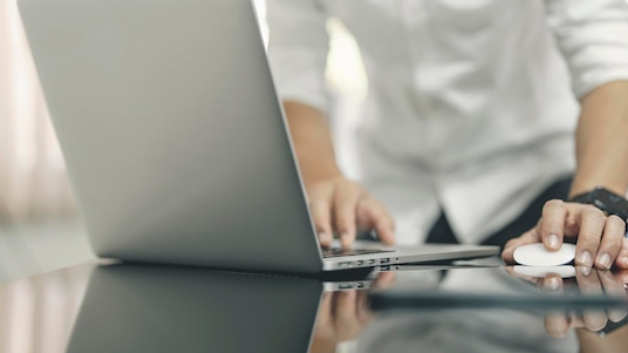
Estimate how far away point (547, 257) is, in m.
0.794
